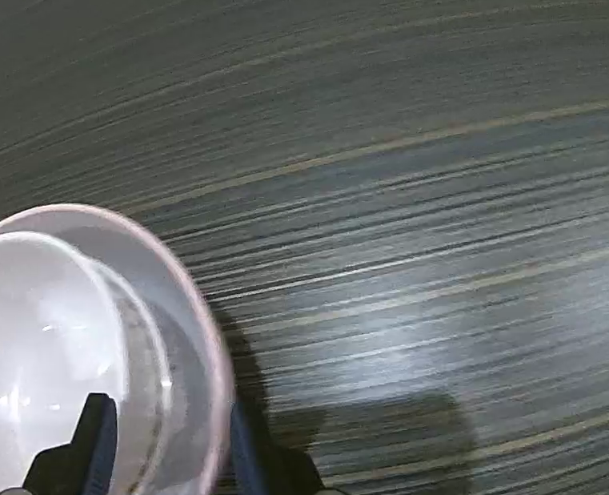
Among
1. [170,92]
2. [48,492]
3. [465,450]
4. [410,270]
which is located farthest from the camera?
[170,92]

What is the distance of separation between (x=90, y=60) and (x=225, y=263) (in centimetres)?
17.9

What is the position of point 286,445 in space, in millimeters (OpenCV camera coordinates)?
(-5, 88, 210)

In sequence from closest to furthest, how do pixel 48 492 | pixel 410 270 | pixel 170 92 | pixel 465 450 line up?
1. pixel 48 492
2. pixel 465 450
3. pixel 410 270
4. pixel 170 92

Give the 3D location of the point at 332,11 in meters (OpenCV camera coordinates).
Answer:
(0.024, -0.140, 0.273)

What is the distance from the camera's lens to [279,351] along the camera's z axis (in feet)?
0.72

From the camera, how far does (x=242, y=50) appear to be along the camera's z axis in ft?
0.90

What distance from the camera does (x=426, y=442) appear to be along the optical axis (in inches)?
7.96

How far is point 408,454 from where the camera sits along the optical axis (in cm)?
20.2

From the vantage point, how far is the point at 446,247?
0.740 feet

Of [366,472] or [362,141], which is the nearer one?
[366,472]

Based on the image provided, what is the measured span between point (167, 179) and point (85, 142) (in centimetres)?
6.6

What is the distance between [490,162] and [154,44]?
0.21m

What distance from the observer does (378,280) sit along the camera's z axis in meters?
0.23

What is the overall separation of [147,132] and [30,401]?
0.17 m

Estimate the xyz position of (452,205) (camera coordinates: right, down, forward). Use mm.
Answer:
(73, -20, 231)

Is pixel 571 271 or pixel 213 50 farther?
pixel 213 50

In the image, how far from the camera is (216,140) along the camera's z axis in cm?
25.9

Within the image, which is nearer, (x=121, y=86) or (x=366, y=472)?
(x=366, y=472)

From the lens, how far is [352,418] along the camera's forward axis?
0.21m

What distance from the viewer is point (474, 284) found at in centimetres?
21.9

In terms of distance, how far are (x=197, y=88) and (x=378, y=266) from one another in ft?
0.47

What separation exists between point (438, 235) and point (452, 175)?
0.103 feet
